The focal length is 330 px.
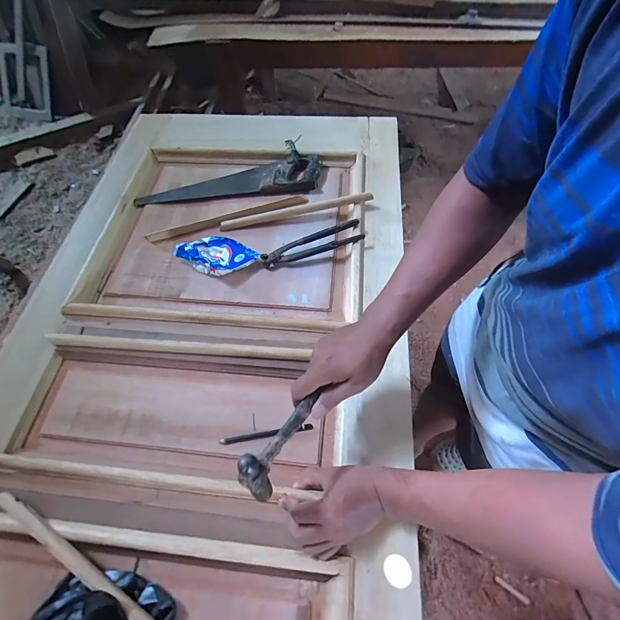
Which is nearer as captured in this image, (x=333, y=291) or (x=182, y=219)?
(x=333, y=291)

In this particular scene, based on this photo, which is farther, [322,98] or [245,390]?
[322,98]

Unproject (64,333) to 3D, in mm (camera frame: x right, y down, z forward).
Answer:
(-480, 45, 652)

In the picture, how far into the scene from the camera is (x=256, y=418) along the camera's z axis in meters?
0.56

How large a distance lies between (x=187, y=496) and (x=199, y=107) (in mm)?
2706

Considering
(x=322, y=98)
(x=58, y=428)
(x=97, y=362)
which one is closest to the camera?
(x=58, y=428)

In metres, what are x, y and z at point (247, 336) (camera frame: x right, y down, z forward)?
(-0.119, 0.051, 0.628)

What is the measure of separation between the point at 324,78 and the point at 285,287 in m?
2.18

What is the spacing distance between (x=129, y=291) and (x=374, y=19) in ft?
4.08

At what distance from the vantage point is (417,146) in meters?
2.10

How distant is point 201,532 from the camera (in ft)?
1.56

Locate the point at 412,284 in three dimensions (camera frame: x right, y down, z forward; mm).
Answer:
(132, -33, 430)

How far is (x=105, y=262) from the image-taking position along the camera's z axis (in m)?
0.75

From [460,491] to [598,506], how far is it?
4.67 inches

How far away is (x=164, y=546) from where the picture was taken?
1.529 ft

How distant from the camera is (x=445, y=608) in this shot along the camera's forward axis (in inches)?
41.25

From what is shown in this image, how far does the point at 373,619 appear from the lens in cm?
42.4

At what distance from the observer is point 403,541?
0.46 metres

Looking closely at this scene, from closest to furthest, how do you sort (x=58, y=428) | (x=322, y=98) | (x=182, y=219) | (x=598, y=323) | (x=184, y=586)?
(x=598, y=323), (x=184, y=586), (x=58, y=428), (x=182, y=219), (x=322, y=98)

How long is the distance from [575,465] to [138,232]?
35.79 inches

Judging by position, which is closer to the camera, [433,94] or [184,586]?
[184,586]

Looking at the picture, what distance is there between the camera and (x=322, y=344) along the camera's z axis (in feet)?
1.45

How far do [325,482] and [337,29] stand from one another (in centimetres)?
143.2
